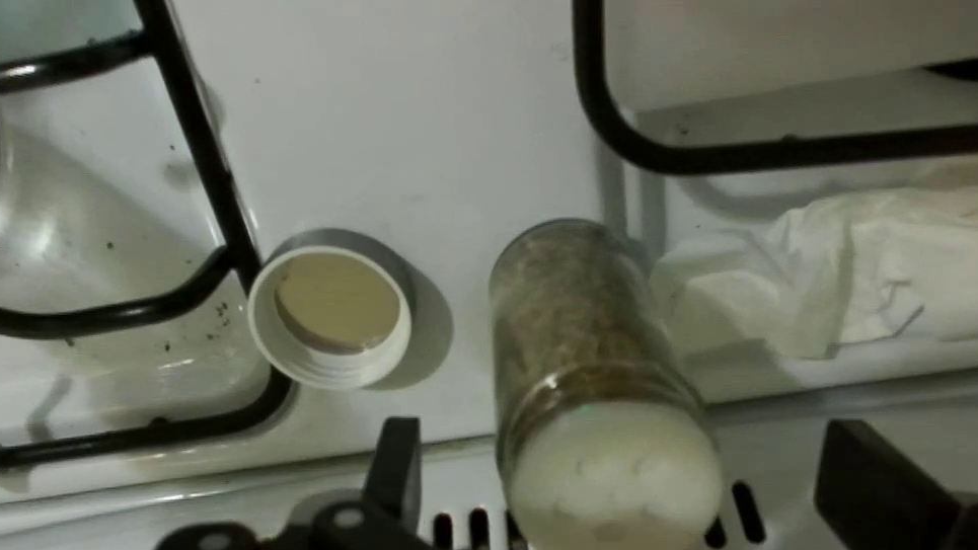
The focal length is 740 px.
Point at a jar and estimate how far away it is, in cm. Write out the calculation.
Location: (605, 447)
Edges: (497, 425), (678, 370)
Apparent size = √((678 − 497)² + (425 − 370)²) = 189 px
Real size ≈ 3.7 cm
Depth = focal length × real size / apparent size = 740 × 3.7 / 189 = 14.5 cm
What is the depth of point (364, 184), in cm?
19.7
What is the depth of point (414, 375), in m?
0.227
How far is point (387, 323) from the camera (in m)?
0.216
